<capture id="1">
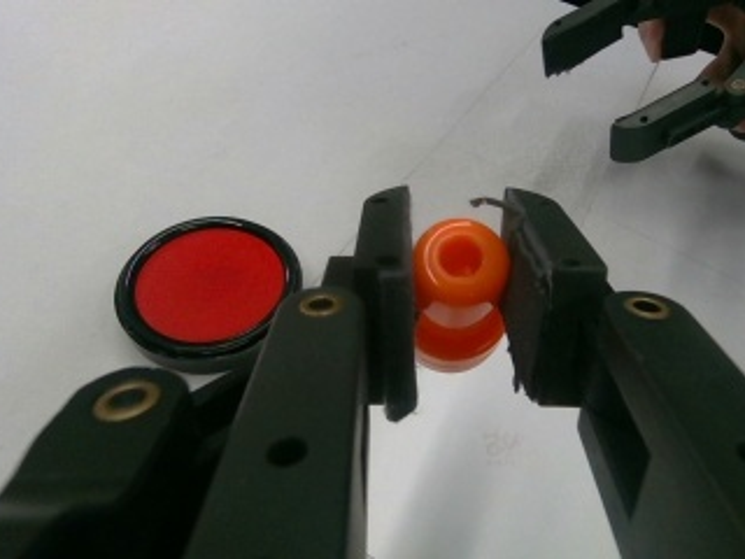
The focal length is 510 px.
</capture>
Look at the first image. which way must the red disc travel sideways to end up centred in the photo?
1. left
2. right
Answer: 2
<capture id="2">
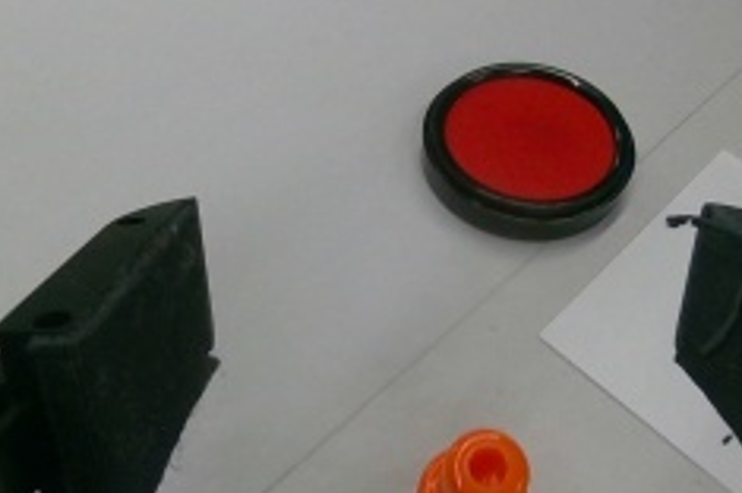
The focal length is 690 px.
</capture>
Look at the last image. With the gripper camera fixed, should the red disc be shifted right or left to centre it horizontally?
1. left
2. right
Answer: 1
